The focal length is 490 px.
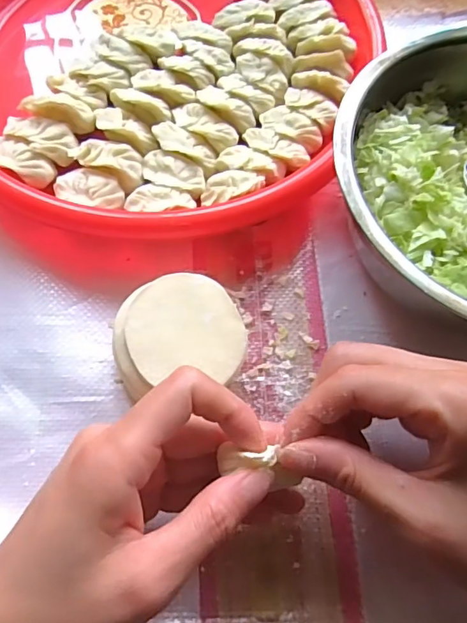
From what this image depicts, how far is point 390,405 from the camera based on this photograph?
0.181 metres

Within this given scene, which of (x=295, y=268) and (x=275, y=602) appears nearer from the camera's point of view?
(x=275, y=602)

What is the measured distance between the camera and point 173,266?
29.2 cm

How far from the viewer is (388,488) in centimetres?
18.4

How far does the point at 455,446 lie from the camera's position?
0.558 feet

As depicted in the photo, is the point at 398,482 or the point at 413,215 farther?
the point at 413,215

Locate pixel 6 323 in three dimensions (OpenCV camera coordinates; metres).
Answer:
(-0.125, 0.007, 0.272)

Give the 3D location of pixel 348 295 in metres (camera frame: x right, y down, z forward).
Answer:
(0.068, -0.010, 0.290)

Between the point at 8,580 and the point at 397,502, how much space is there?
13.9 cm

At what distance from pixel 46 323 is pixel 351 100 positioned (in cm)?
20.1

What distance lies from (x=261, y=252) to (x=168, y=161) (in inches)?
3.05

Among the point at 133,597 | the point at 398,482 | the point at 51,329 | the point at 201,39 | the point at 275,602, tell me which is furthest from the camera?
the point at 201,39

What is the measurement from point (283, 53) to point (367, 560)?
30.9 cm

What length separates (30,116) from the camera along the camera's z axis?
303 millimetres

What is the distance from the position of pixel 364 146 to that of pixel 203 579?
0.233 metres

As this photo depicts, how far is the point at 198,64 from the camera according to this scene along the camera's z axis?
323mm

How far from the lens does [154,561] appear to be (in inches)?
6.68

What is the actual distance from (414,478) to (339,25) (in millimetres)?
302

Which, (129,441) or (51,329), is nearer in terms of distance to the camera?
(129,441)

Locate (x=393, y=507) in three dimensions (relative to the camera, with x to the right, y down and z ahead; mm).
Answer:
(59, 72, 181)

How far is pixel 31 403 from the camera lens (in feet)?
0.841

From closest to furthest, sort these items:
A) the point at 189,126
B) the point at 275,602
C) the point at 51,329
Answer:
1. the point at 275,602
2. the point at 51,329
3. the point at 189,126

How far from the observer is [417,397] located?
17.5 centimetres
